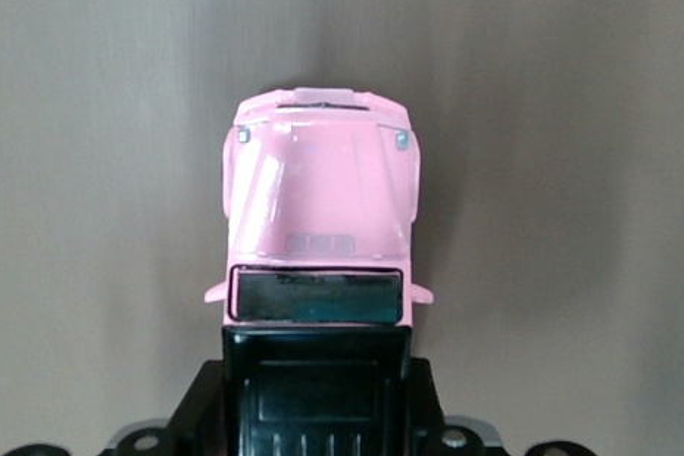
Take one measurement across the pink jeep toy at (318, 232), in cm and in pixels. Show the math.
Real size ≈ 5.6 cm
Opposite edges: (318, 88), (318, 322)
Size in pixels = 322 − 88 = 234 px
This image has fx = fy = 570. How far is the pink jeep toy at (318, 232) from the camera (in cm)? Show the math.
Distance from the camera = focal length × real size / size in pixels = 570 × 5.6 / 234 = 13.6 cm
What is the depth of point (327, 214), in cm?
13.2
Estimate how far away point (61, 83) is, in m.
0.16
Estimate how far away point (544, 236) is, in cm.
17.6
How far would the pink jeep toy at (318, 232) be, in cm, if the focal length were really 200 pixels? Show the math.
Distance from the camera = focal length × real size / size in pixels = 200 × 5.6 / 234 = 4.8 cm
